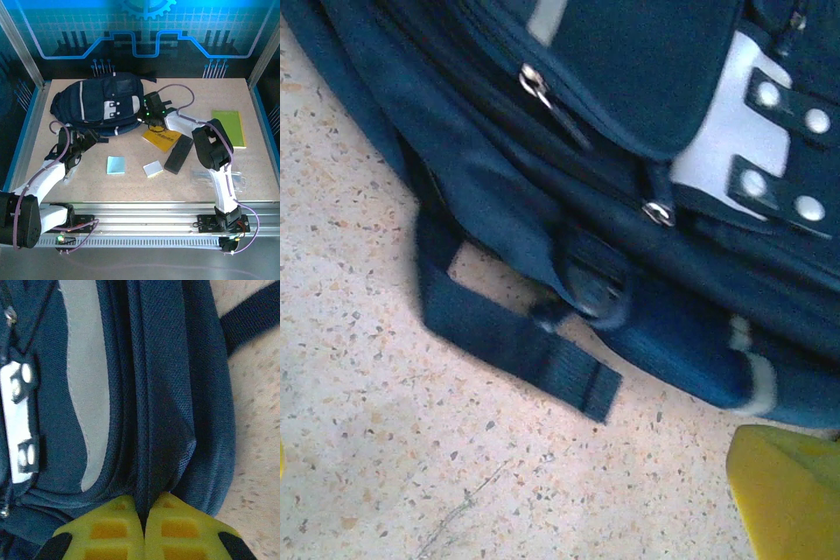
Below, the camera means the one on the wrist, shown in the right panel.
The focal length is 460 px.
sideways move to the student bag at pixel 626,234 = 5.2 cm to the right
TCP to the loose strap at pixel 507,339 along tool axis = 9.0 cm
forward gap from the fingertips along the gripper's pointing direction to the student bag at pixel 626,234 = 11.7 cm
